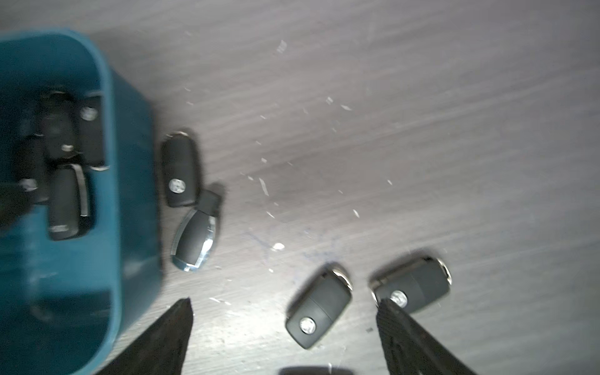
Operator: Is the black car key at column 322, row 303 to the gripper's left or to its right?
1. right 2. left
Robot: 1
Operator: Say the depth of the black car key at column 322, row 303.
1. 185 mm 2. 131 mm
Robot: 1
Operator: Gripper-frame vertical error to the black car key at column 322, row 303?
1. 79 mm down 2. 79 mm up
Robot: 1
